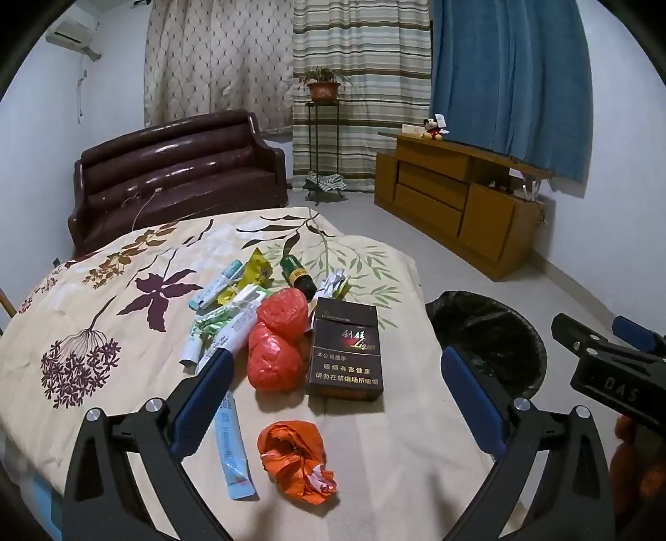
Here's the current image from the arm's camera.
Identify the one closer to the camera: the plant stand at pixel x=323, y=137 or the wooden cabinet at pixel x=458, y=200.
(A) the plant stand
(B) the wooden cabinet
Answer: (B)
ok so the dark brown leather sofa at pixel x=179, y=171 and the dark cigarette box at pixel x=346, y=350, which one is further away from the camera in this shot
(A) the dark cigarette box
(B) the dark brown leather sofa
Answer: (B)
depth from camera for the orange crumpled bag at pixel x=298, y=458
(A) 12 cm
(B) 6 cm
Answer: (A)
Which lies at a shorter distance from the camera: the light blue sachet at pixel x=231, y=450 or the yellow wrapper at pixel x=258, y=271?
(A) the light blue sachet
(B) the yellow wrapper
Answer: (A)
